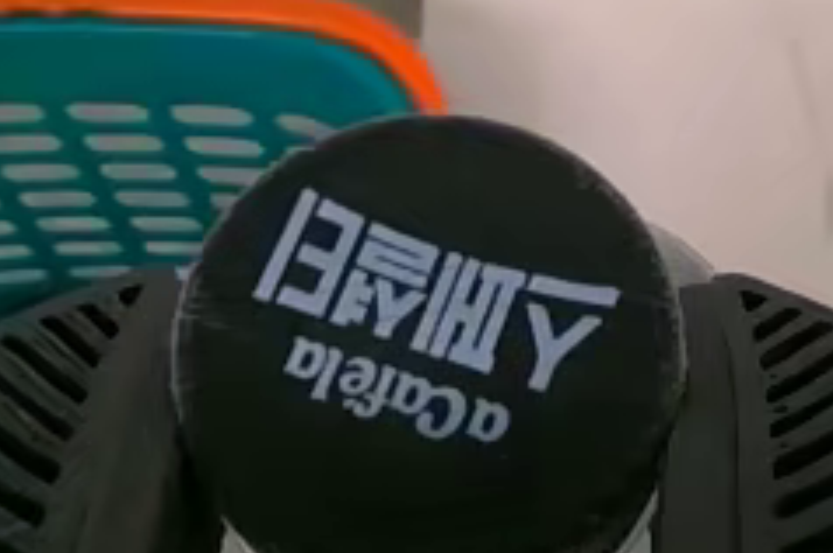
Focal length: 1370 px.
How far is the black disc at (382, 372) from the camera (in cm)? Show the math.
Physical size ≈ 3.8 cm
Opposite edges: (176, 372), (680, 372)
Apparent size = 680 − 176 = 504 px
Distance from the camera = focal length × physical size ÷ apparent size = 1370 × 3.8 ÷ 504 = 10.3 cm
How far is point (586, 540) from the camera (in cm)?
10.0
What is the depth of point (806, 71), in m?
0.435
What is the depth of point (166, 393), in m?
0.106
